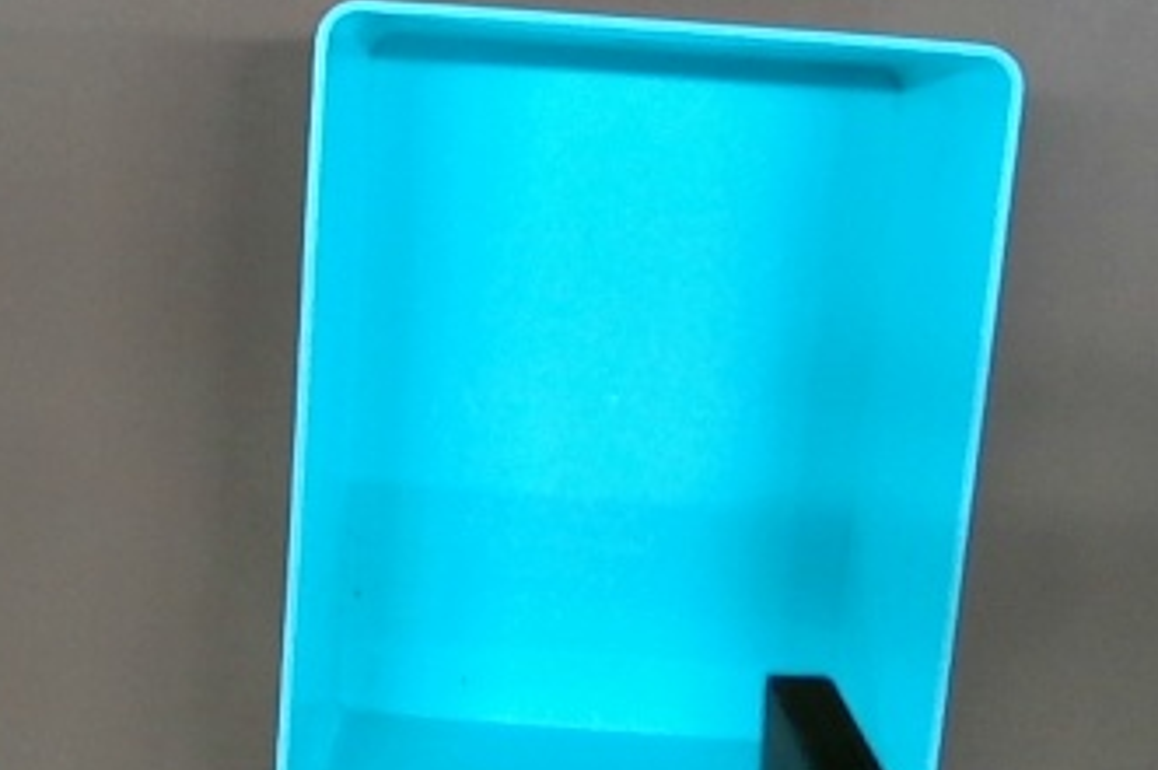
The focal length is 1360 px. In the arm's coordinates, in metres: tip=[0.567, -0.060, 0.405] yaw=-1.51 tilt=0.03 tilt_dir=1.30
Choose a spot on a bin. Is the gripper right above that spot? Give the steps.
Bin: pixel (641, 449)
Spot straight below the gripper: (456, 243)
Gap right in the image ≈ 0.078 m
Gap up in the image ≈ -0.089 m
Image right, in the arm's axes = (cos(yaw), sin(yaw)) = (cos(-1.51), sin(-1.51)) = (0.061, -0.998)
Image up, in the arm's axes = (-sin(yaw), cos(yaw)) = (0.998, 0.061)
Move = gap right * image right + gap up * image up = 0.078 * (0.061, -0.998) + (-0.089) * (0.998, 0.061) = (-0.084, -0.083) m
Target = tip + move = (0.567, -0.060) + (-0.084, -0.083) = (0.483, -0.143) m
Length of the move = sqrt((-0.084)^2 + (-0.083)^2) = 0.118 m
Lined up (within 0.02 m)? 0.118 >= 0.02, so no
